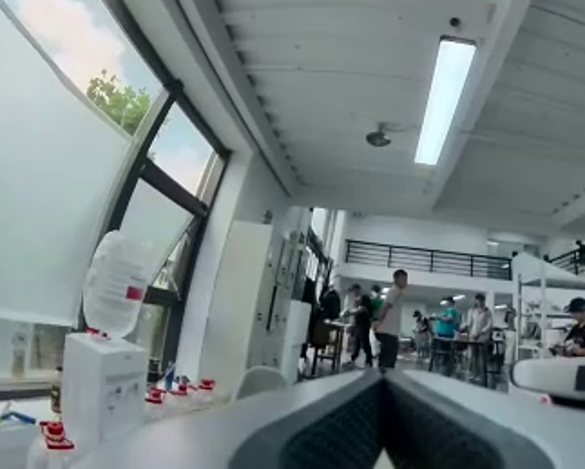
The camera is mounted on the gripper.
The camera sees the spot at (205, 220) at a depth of 2.62 m.
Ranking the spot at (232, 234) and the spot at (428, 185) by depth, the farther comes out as the spot at (428, 185).
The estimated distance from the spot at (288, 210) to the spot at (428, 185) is 1.91 m.
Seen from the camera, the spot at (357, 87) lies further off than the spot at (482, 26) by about 0.85 m.
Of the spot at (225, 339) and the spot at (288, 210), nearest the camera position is the spot at (225, 339).
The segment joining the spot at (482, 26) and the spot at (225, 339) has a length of 2.86 m.
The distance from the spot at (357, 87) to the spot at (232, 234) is 1.61 m.
